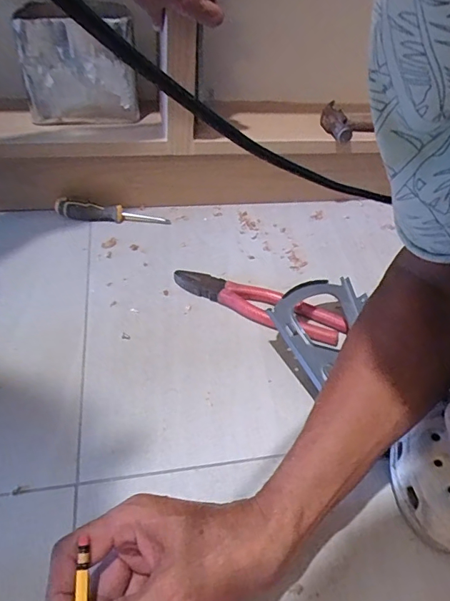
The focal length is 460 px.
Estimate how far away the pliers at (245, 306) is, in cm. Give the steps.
Edges: (174, 275), (346, 333)
True size across the line of sight ≈ 22.9 cm
Size in the image = √((346 − 174)² + (333 − 275)²) = 182 px
Depth = focal length × true size / size in the image = 460 × 22.9 / 182 = 57.9 cm
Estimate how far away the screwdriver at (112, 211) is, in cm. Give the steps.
Edges: (54, 207), (170, 222)
True size across the line of sight ≈ 18.1 cm
Size in the image = √((170 − 54)² + (222 − 207)²) = 117 px
Depth = focal length × true size / size in the image = 460 × 18.1 / 117 = 71.2 cm
